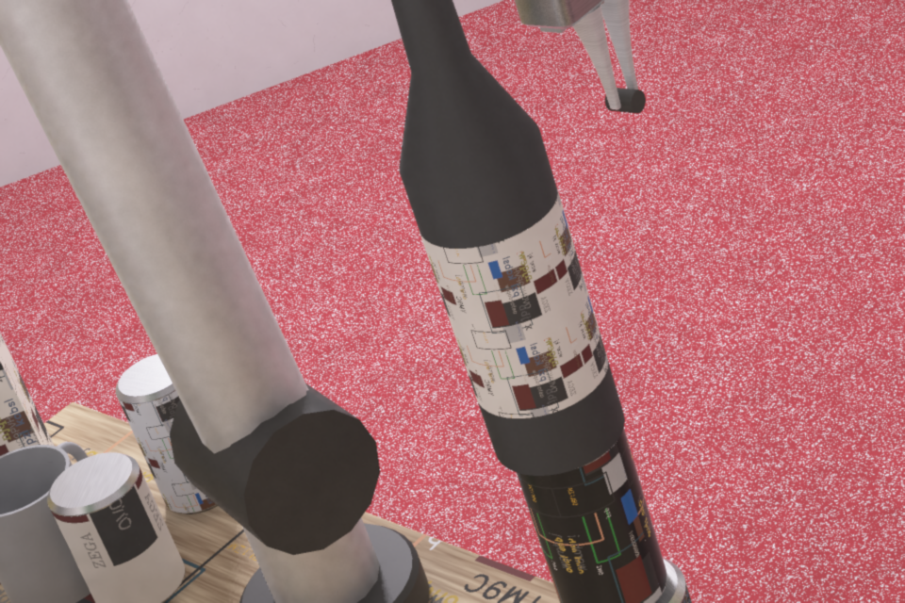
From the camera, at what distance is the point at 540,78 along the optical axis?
409.6 centimetres

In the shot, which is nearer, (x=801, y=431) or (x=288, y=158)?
(x=801, y=431)

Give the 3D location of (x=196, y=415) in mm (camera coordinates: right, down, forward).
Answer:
(-172, 76, 1360)

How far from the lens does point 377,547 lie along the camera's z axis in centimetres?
149.3

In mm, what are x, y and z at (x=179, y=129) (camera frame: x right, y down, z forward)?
(-171, -108, 1268)

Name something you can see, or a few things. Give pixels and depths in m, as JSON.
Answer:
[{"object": "can", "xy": [116, 530], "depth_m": 1.523}]

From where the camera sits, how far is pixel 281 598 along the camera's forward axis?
1.447 meters

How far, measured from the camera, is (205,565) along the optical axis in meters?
1.596

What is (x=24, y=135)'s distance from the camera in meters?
4.367

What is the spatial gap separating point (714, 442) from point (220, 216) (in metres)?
1.720

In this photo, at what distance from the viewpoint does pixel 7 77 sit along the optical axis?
4.299 metres

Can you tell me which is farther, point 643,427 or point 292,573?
point 643,427

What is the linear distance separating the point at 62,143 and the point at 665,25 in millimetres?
3007

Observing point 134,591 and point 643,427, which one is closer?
point 134,591

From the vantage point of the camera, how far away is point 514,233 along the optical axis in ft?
3.393

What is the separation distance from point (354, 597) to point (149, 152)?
0.380 meters

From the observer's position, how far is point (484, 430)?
3110 mm

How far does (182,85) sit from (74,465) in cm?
291.3
